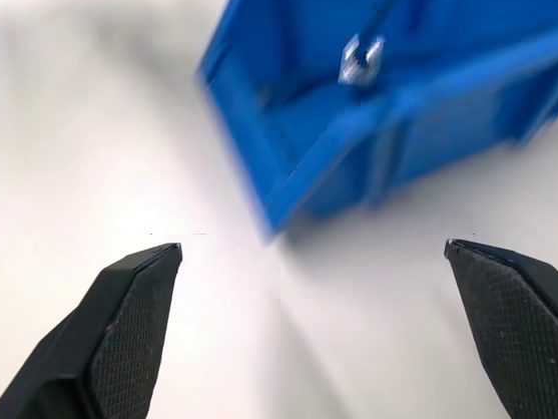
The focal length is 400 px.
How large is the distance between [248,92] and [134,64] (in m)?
0.125

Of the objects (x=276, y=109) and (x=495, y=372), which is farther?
(x=276, y=109)

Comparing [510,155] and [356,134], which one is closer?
[356,134]

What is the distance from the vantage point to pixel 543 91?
0.169 metres

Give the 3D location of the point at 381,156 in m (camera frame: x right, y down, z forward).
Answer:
(0.039, -0.020, 0.150)

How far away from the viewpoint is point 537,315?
0.221 ft

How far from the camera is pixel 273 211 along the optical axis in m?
0.161

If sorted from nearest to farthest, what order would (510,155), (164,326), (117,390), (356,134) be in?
(117,390) → (164,326) → (356,134) → (510,155)

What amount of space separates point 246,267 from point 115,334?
4.62 inches

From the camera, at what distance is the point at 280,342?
160 mm

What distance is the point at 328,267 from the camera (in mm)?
174

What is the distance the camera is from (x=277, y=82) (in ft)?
0.769

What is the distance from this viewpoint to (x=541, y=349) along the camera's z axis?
0.217 feet

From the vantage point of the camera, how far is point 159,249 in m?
0.095

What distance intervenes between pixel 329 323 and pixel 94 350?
0.380 feet

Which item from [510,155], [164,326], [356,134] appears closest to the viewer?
[164,326]

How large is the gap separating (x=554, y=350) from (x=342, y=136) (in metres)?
0.087

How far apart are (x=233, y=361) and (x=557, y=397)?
0.118 m

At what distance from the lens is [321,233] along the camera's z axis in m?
0.184

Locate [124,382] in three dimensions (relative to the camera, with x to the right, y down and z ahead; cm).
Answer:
(-2.6, 3.0, 6.6)

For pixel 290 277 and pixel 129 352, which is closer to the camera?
pixel 129 352

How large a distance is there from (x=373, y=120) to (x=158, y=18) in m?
0.241

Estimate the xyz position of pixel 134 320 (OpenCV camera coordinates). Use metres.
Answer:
(-0.026, 0.020, 0.071)
